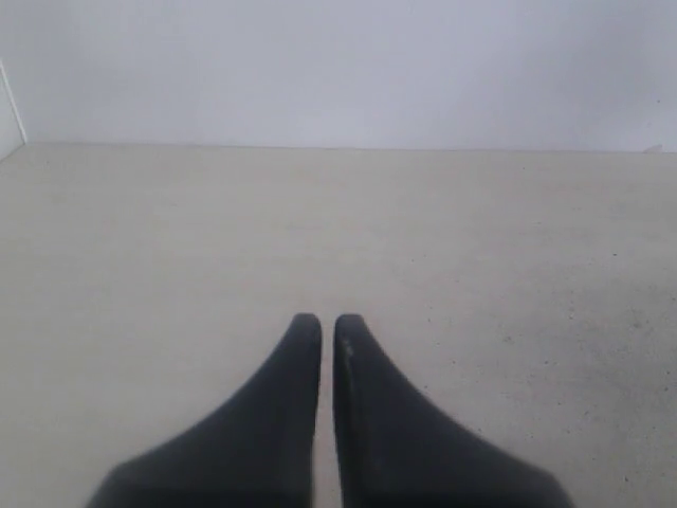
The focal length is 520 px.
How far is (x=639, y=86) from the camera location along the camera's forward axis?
0.61 metres

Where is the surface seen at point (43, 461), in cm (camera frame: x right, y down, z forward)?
(-16.8, 13.3, 30.2)

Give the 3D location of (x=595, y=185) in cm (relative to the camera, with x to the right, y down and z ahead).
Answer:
(28.5, -4.9, 58.0)

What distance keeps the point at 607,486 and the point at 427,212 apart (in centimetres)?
30.4

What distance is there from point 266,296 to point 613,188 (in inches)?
15.84

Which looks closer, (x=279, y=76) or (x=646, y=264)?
(x=646, y=264)

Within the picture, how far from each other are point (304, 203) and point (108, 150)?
30.2 cm

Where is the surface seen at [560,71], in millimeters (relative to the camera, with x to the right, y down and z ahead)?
(256, -182, 603)

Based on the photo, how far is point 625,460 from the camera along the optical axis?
0.30m

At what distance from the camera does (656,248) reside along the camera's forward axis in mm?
477

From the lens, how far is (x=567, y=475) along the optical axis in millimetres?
288

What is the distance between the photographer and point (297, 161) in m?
0.65

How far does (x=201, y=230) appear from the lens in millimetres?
516

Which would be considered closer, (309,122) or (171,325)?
(171,325)

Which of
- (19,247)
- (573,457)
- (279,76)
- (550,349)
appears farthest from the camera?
(279,76)

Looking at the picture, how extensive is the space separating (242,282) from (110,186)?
256 millimetres

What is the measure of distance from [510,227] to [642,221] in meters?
0.13

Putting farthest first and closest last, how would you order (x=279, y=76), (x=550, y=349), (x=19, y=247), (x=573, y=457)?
(x=279, y=76)
(x=19, y=247)
(x=550, y=349)
(x=573, y=457)

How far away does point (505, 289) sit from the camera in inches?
16.96

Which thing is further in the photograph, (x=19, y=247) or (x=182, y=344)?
(x=19, y=247)

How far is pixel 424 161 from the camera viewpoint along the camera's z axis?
644 mm

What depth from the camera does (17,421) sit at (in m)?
0.33

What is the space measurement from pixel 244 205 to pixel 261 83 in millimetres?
163
